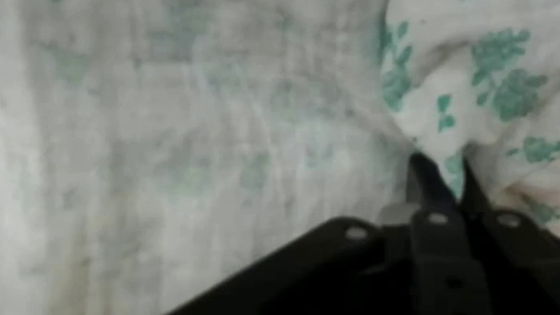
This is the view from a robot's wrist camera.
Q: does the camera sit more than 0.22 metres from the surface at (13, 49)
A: No.
